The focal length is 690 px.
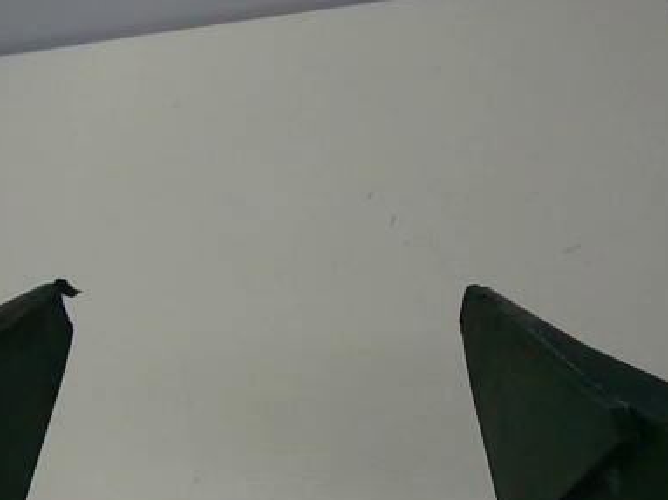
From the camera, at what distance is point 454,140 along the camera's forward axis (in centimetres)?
64.3

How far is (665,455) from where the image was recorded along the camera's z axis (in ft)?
0.239

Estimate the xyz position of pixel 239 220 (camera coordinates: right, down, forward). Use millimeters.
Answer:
(-90, -29, 644)

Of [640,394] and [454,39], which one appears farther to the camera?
[454,39]

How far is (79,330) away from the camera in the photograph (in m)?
0.609

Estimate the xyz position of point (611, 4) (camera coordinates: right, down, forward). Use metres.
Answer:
(0.284, -0.253, 0.706)

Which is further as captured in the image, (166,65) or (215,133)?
(166,65)

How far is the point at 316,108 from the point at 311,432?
1.132 feet

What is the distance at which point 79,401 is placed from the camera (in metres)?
0.566

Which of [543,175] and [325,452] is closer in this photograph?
[325,452]

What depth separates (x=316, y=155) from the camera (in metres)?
0.670

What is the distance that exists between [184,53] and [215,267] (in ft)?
1.113

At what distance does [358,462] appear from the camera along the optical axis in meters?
0.489

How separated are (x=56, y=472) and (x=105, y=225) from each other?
24.8cm

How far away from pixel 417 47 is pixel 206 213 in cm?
28.9

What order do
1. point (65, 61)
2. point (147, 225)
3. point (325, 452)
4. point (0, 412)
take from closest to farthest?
point (0, 412)
point (325, 452)
point (147, 225)
point (65, 61)

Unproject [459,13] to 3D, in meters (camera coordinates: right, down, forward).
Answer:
(0.137, -0.262, 0.750)

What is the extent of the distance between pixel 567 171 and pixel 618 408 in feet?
1.777

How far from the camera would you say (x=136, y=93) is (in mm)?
795

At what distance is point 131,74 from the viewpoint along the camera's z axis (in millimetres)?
822

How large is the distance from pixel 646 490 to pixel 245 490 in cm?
45.3

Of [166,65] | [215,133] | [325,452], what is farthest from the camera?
[166,65]

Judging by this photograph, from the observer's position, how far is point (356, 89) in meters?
0.714
